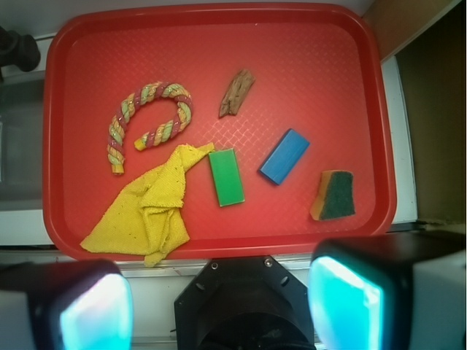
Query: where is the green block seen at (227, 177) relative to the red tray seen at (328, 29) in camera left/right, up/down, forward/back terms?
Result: Left 13.0 centimeters, down 18.9 centimeters and back 3.0 centimeters
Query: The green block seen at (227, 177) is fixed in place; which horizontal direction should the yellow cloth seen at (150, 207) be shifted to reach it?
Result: Right
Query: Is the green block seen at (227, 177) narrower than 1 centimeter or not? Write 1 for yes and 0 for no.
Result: 0
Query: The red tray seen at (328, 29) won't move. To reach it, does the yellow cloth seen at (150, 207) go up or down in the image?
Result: Up
